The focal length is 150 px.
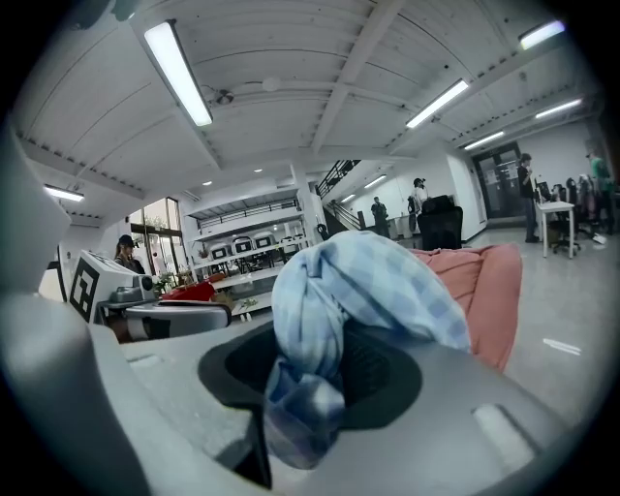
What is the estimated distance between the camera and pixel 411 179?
3.766 m

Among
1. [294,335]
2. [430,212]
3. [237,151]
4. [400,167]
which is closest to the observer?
[294,335]

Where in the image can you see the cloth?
[348, 282]

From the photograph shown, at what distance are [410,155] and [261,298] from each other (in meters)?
5.413

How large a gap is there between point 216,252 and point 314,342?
248.9 cm

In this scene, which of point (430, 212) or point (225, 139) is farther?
point (225, 139)

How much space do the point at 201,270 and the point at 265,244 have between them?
1.152 m

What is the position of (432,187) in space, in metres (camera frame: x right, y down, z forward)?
(3.370, -1.699, 3.209)

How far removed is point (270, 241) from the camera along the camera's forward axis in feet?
7.459

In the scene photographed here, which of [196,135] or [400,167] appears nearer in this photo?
[196,135]

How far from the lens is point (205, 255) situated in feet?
6.920

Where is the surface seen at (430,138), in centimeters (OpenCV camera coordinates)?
(304.4, -282.0, 256.9)

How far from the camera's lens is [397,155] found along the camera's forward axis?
11.028 feet

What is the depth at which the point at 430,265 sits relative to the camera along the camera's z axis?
1.572 feet

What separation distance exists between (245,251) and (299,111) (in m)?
2.334

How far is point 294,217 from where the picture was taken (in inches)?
98.75

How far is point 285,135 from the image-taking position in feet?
7.373

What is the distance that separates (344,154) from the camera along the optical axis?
3014mm
